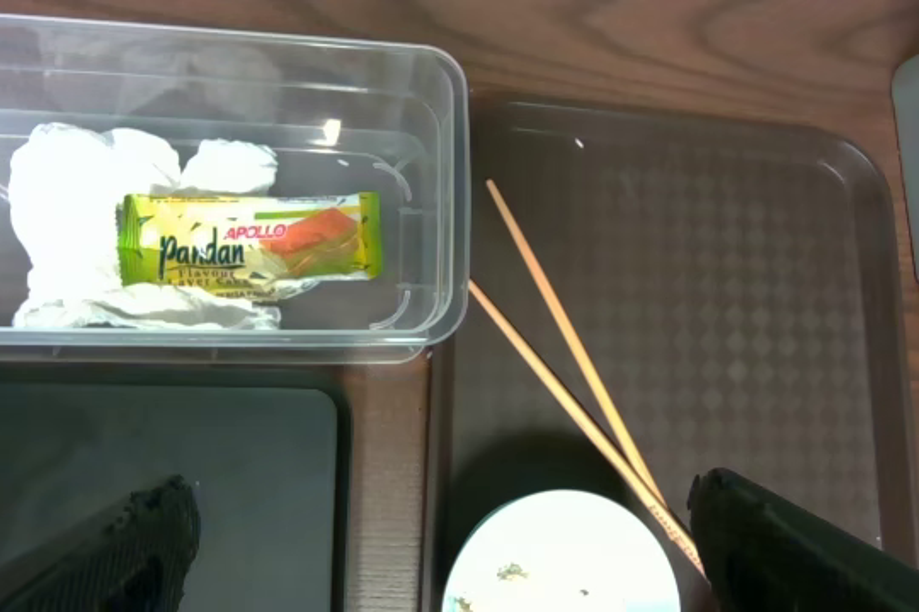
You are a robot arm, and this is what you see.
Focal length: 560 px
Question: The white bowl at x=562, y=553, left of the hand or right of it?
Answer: right

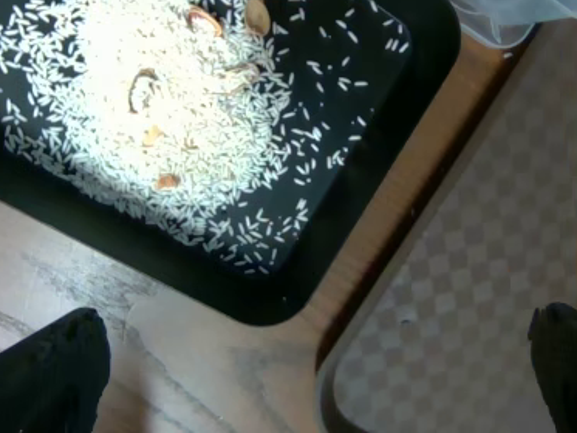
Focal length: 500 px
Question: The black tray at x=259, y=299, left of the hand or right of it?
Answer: left

